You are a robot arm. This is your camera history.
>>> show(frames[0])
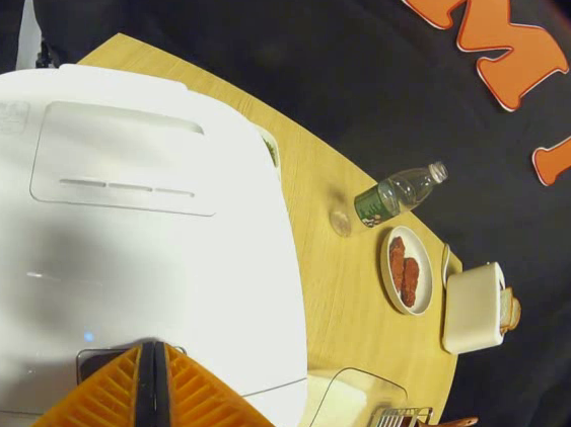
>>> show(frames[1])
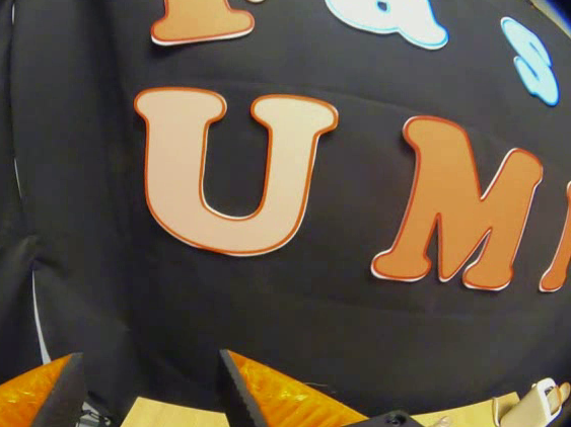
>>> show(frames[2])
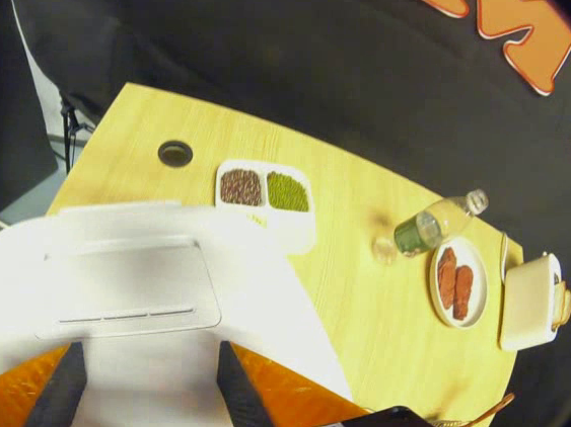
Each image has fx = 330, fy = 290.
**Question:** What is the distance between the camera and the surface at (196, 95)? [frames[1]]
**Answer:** 20.5 in

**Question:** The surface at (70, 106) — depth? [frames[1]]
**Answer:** 20.5 in

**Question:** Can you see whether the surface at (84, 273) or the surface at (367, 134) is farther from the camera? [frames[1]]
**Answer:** the surface at (84, 273)

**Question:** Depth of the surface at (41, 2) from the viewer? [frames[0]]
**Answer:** 19.3 in

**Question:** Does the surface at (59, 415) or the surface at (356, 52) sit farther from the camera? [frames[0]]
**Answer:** the surface at (356, 52)

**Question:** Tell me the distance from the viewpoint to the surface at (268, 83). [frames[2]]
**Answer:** 24.3 in

